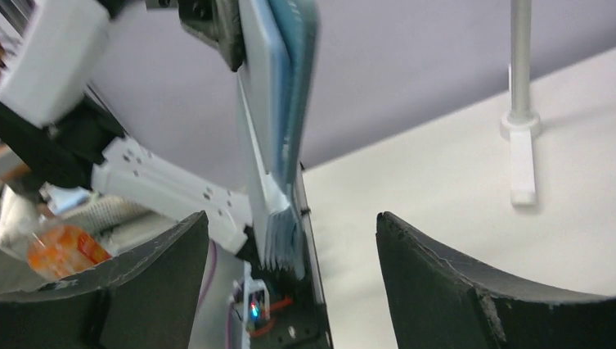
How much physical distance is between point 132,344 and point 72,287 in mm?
19

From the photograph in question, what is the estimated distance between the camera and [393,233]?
0.408 feet

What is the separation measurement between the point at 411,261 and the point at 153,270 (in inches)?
2.84

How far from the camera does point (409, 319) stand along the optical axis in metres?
0.107

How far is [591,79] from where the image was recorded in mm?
633

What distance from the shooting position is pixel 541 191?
50.3 cm

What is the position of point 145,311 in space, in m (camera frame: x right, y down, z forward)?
(-0.040, 0.033, 0.084)

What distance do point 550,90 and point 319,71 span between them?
1.376ft

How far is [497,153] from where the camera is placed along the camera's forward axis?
58.6cm

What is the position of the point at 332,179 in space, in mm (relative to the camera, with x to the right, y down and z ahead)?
(47, 11, 699)

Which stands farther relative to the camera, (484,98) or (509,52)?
(484,98)

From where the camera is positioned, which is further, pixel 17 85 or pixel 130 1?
pixel 17 85

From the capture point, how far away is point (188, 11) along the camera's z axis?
17.3 centimetres

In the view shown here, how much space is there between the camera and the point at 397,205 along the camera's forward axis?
0.585 meters

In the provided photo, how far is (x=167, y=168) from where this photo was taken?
0.429 metres

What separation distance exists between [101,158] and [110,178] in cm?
2.4

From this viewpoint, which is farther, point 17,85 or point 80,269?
point 80,269

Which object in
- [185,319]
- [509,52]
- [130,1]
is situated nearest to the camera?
[185,319]

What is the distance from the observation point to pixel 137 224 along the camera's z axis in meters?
0.852

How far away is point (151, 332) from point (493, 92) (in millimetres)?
803

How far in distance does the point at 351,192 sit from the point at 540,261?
1.004ft

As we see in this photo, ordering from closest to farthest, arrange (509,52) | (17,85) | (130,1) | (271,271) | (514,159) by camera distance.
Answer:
(130,1) → (17,85) → (271,271) → (514,159) → (509,52)

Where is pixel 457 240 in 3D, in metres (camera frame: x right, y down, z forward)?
(0.207, 0.091, 0.496)
